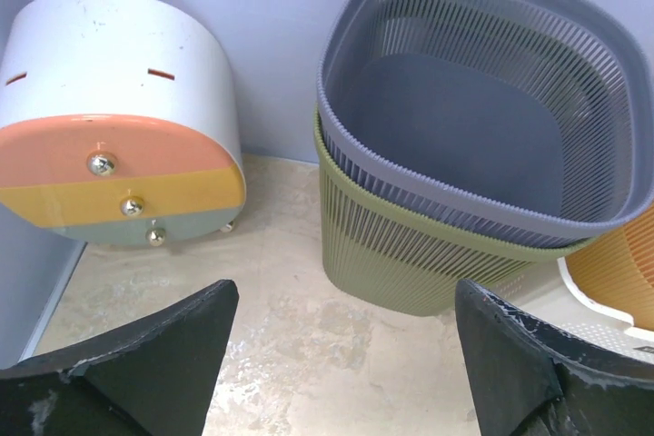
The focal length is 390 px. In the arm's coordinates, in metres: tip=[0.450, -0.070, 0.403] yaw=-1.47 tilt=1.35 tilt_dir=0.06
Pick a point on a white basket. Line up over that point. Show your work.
White basket: at (544, 292)
Going straight down, the gripper lands at: (309, 391)
Error right in the image ≈ 0.245 m
Error up in the image ≈ 0.090 m
Image right, in the arm's axes = (cos(yaw), sin(yaw)) = (cos(-1.47), sin(-1.47)) = (0.101, -0.995)
Image up, in the arm's axes = (-sin(yaw), cos(yaw)) = (0.995, 0.101)
Move = error right · image right + error up · image up = 0.245 · (0.101, -0.995) + 0.090 · (0.995, 0.101) = (0.114, -0.235) m
New position = tip + move = (0.450, -0.070) + (0.114, -0.235) = (0.564, -0.305) m
Distance to move = √(0.114² + (-0.235)²) = 0.261 m
Lined up to begin with (within 0.02 m)? 0.261 ≥ 0.02, so no
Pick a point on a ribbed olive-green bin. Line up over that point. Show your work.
Ribbed olive-green bin: at (397, 256)
Going straight down, the gripper lands at: (309, 391)
Error right in the image ≈ 0.062 m
Error up in the image ≈ 0.091 m
Image right, in the arm's axes = (cos(yaw), sin(yaw)) = (cos(-1.47), sin(-1.47)) = (0.101, -0.995)
Image up, in the arm's axes = (-sin(yaw), cos(yaw)) = (0.995, 0.101)
Move = error right · image right + error up · image up = 0.062 · (0.101, -0.995) + 0.091 · (0.995, 0.101) = (0.097, -0.052) m
New position = tip + move = (0.450, -0.070) + (0.097, -0.052) = (0.547, -0.122) m
Distance to move = √(0.097² + (-0.052)²) = 0.110 m
Lined up to begin with (within 0.02 m)? 0.110 ≥ 0.02, so no
